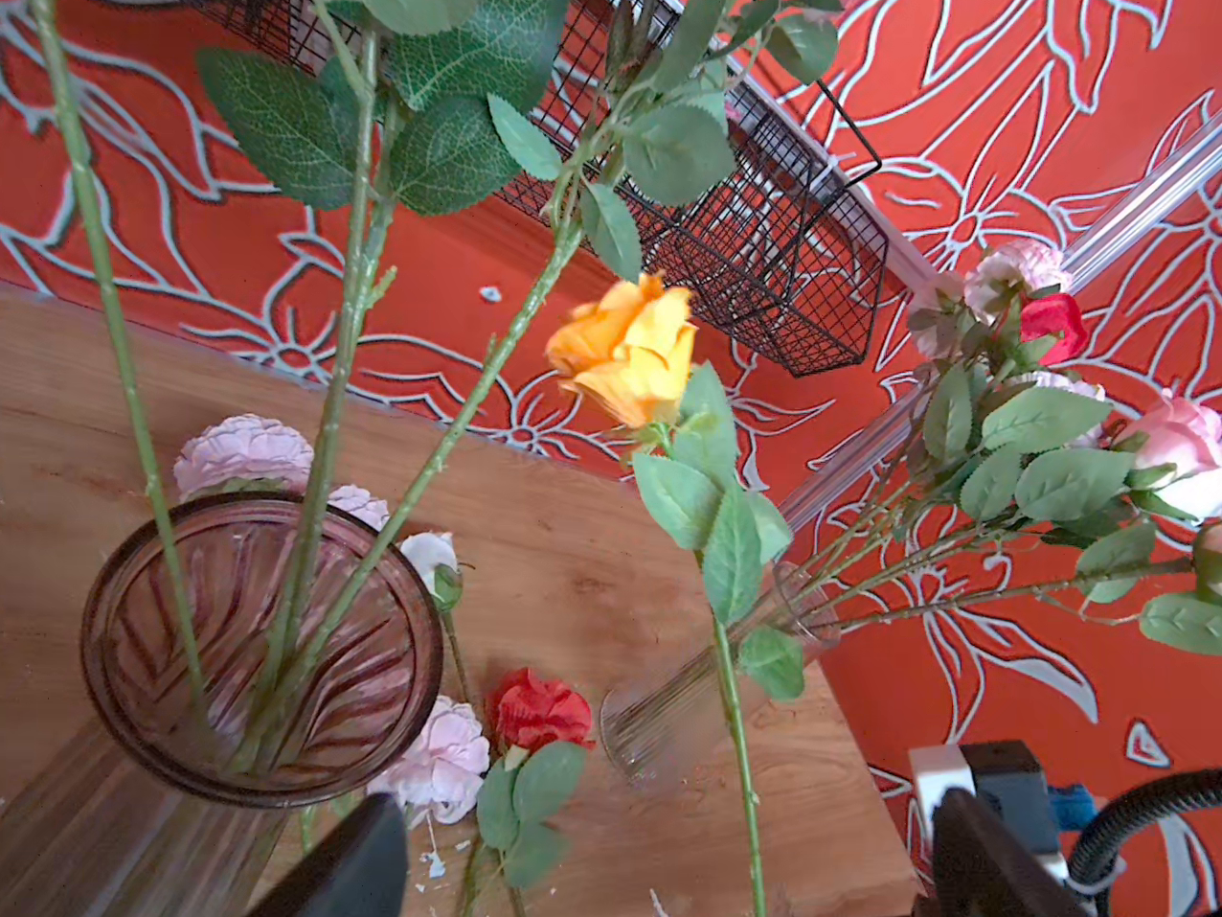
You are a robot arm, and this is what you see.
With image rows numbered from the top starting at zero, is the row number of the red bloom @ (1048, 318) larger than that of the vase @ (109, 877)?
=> No
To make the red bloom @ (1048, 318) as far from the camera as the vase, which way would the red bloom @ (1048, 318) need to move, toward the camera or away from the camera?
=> Toward the camera
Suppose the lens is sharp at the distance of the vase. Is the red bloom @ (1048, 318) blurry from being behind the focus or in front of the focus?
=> Behind the focus
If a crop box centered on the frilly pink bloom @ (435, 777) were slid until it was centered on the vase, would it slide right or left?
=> Left
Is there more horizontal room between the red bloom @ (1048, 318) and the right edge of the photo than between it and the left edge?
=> No
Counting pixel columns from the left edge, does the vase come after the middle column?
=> No
